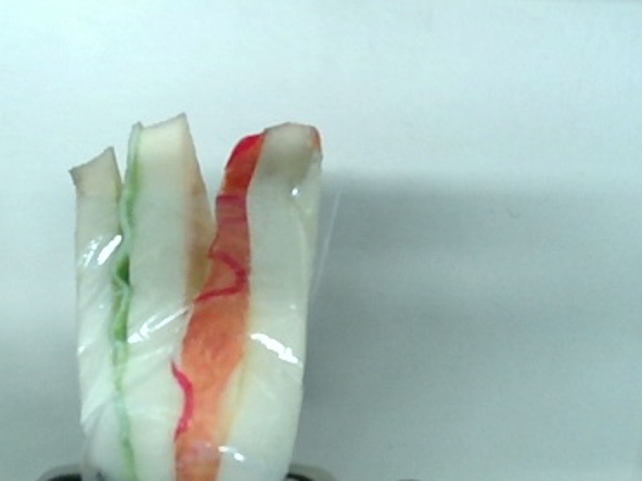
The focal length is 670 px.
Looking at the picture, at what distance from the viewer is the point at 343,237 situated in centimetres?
31.4

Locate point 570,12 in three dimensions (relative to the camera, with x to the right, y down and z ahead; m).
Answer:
(0.110, -0.101, 0.307)

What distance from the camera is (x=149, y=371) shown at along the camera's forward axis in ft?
0.355

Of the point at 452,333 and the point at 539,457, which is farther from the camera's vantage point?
the point at 539,457

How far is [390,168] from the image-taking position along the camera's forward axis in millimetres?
310

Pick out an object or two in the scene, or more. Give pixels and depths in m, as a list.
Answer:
- tray (526, 229): 0.327 m

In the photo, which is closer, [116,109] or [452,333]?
[116,109]

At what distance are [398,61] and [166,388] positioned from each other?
226 mm

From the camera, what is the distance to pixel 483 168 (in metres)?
0.317

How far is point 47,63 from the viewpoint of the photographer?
10.83 inches

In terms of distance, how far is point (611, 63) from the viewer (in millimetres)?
315

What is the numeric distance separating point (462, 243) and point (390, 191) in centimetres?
4.4

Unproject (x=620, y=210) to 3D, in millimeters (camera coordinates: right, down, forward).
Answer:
(140, -15, 332)

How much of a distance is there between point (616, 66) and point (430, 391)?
0.573ft

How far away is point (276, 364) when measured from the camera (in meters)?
0.111

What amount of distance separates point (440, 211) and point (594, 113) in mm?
83

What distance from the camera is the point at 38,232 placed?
0.291 metres

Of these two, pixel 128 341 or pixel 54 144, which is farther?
pixel 54 144
